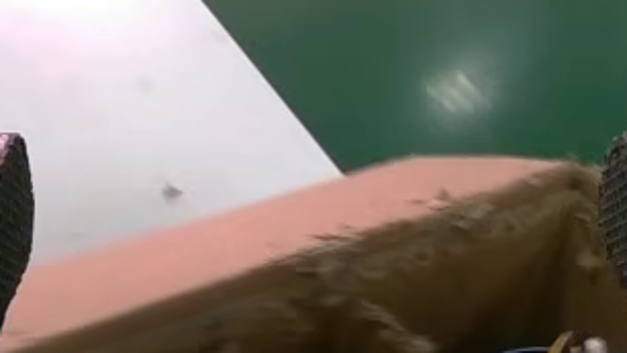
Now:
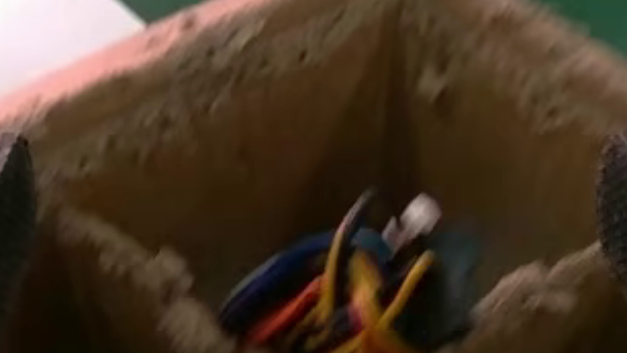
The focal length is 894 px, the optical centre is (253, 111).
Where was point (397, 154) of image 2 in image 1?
[547, 300]
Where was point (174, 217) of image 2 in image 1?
[409, 315]
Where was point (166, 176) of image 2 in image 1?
[413, 289]
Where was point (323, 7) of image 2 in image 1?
[527, 198]
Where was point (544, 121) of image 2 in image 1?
out of view
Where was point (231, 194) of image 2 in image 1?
[444, 307]
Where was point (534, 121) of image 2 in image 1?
out of view
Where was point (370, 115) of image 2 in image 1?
[539, 268]
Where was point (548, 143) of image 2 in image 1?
out of view
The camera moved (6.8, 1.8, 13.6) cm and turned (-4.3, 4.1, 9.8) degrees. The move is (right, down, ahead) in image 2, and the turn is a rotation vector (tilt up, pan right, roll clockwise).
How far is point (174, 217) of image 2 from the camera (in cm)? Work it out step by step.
In image 1: (409, 315)
Lens distortion: small
With the camera's turn undone = (409, 315) rotated by (4.3, -4.1, -9.8) degrees = (368, 221)
Shift in x = 368 - 174 = 194 px
Pixels from centre = 368 - 253 = 115 px
Depth = (focal length * move right - pixels from centre * move ahead) / shift = (894 * 6.8 - 115 * 13.6) / 194 = (6079.2 - 1564) / 194 = 4515.2 / 194 = 23.3 cm
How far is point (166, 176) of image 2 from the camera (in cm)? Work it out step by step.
In image 1: (413, 289)
Lens distortion: small
With the camera's turn undone = (413, 289) rotated by (4.3, -4.1, -9.8) degrees = (368, 195)
Shift in x = 368 - 166 = 202 px
Pixels from centre = 368 - 253 = 115 px
Depth = (focal length * move right - pixels from centre * move ahead) / shift = (894 * 6.8 - 115 * 13.6) / 202 = (6079.2 - 1564) / 202 = 4515.2 / 202 = 22.4 cm
